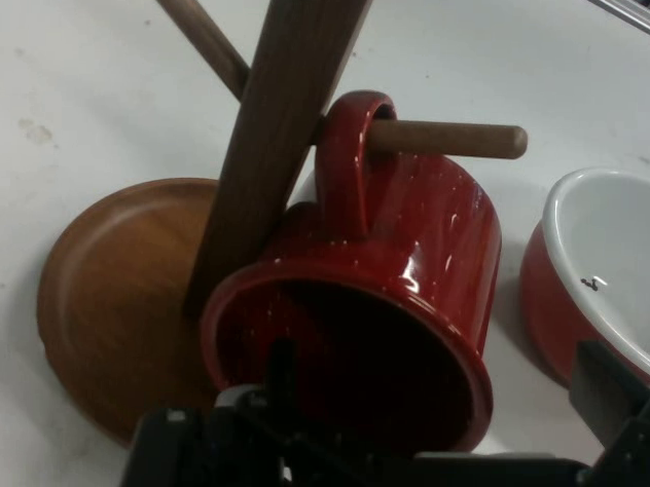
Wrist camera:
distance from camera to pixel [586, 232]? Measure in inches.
About 15.6 in
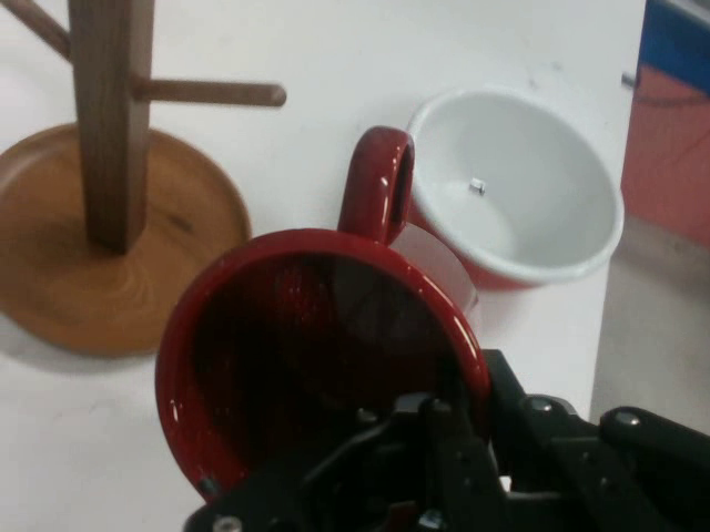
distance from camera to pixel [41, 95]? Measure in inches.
About 16.6 in
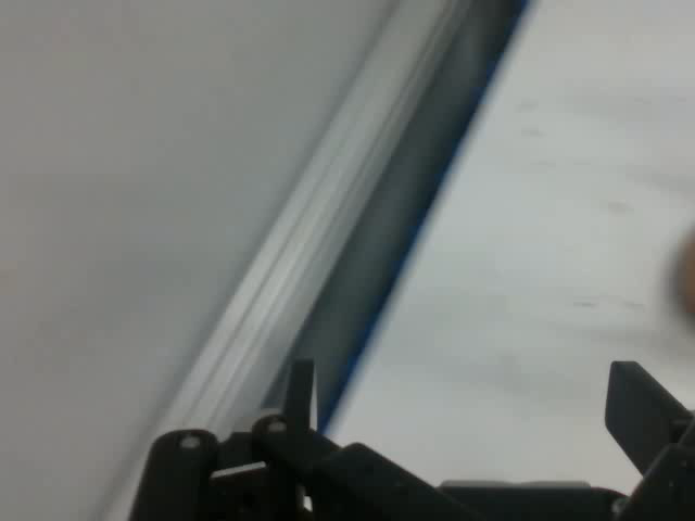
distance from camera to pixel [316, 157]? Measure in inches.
About 25.1 in
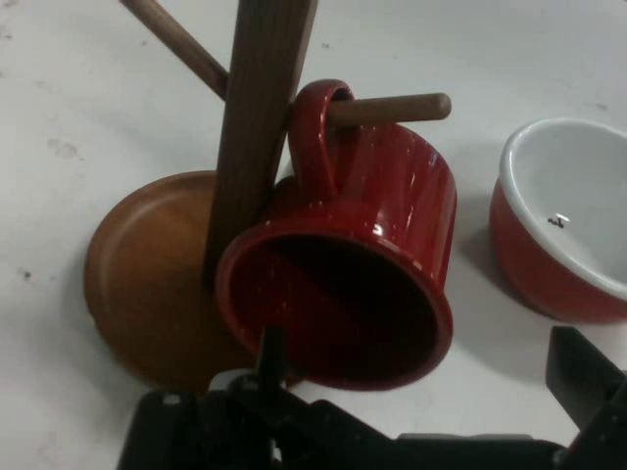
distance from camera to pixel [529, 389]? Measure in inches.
About 13.9 in
